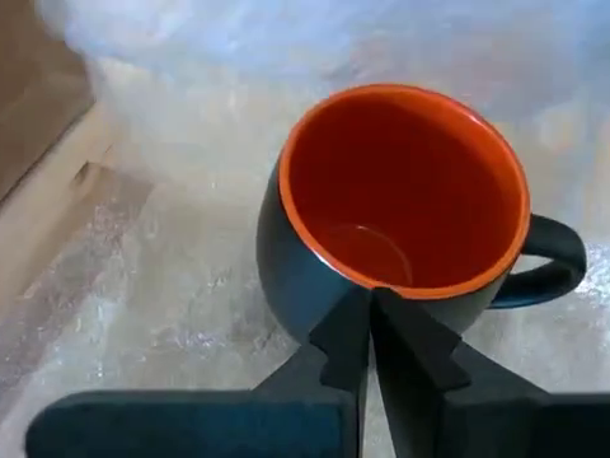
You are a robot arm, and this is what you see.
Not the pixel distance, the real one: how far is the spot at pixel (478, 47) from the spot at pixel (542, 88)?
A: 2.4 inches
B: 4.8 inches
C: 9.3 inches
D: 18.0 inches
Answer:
A
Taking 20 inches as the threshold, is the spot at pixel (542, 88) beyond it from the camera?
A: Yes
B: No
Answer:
B
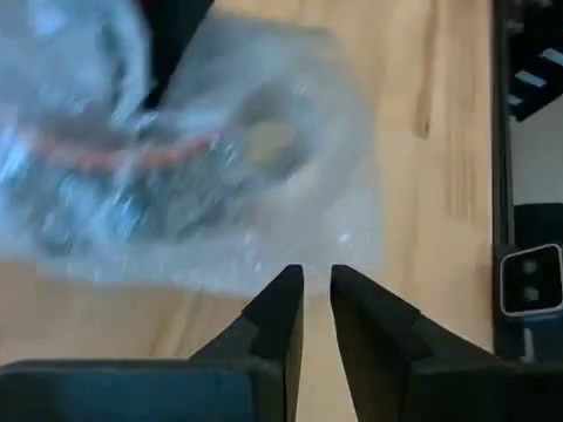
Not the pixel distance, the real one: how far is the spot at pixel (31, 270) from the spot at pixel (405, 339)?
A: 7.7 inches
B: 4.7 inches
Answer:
A
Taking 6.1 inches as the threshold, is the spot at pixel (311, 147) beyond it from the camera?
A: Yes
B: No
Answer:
A
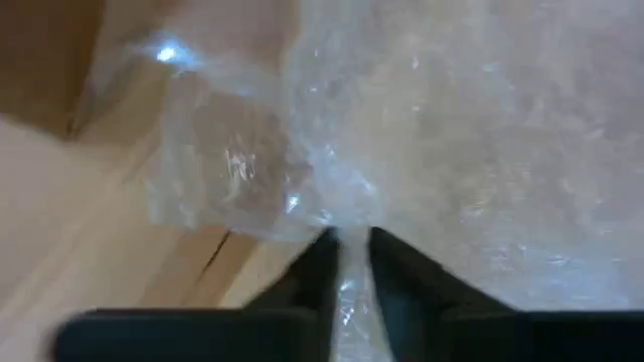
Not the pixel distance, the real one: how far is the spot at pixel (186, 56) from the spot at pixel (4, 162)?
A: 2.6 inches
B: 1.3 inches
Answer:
A
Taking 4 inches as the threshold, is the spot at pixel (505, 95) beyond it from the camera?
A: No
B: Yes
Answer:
B
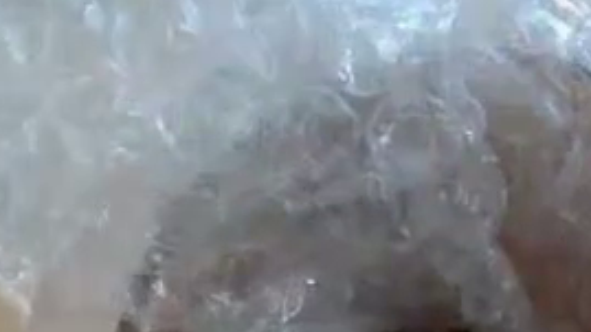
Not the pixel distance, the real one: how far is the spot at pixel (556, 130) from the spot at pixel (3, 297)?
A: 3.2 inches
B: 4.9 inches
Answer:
B
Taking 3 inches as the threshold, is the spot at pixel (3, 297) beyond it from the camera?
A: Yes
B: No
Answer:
A
